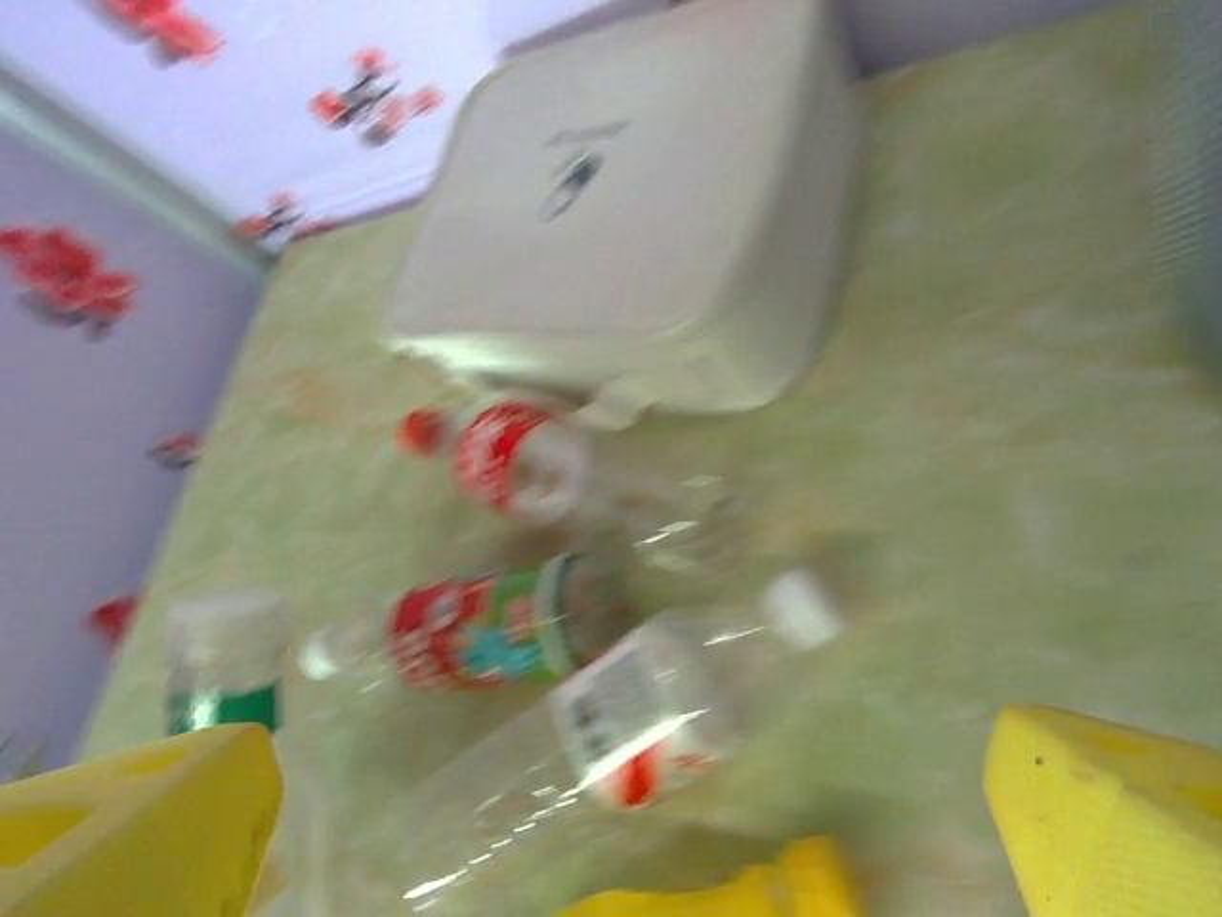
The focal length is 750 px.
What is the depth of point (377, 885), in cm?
41.3
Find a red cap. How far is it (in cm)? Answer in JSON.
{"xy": [422, 430], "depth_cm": 47.7}
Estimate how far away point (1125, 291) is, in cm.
32.4
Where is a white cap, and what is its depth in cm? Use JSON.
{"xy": [799, 610], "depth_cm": 30.4}
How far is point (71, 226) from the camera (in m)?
0.691
